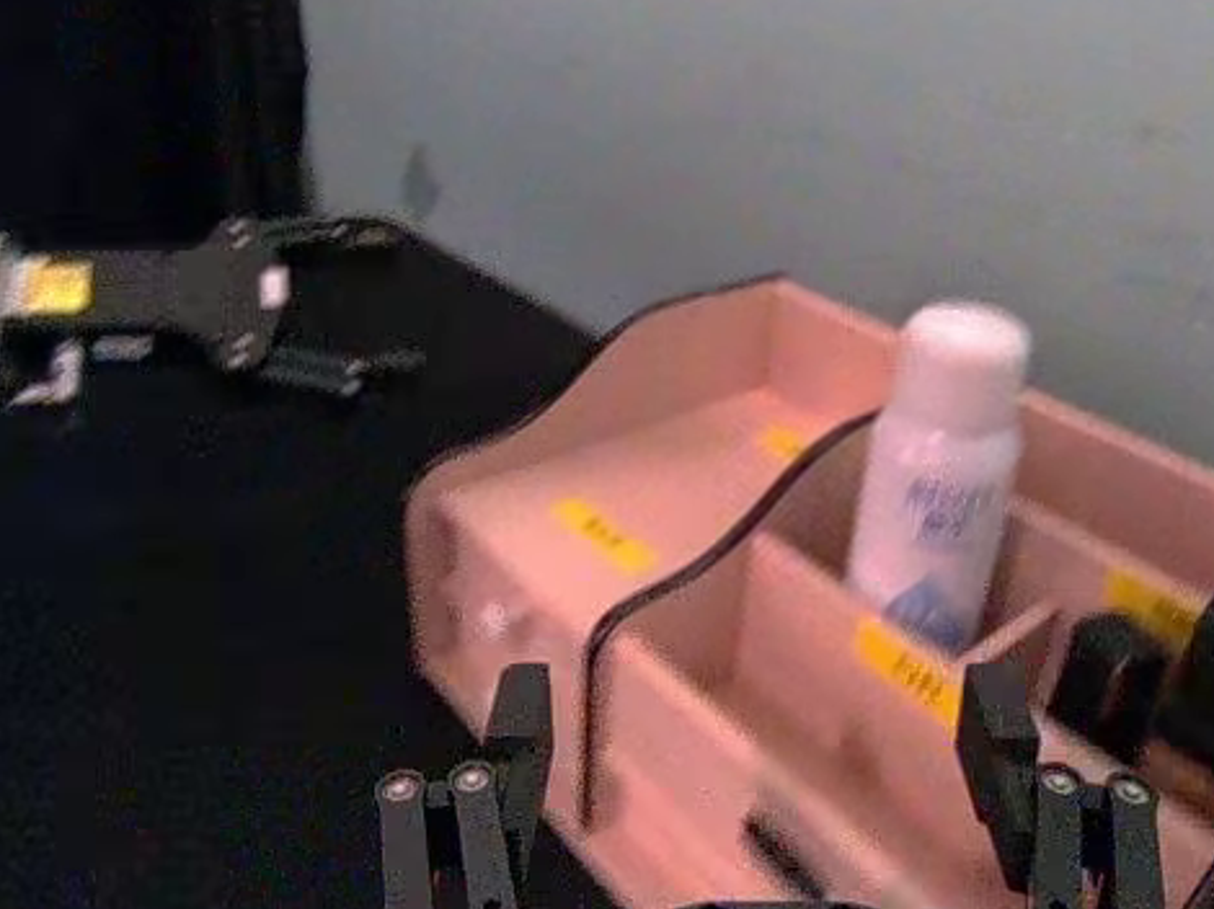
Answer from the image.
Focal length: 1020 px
The overall length of the bottle seen at (x=941, y=458) works out to 10.0 centimetres.
The breadth of the bottle seen at (x=941, y=458) is about 4.1 centimetres.
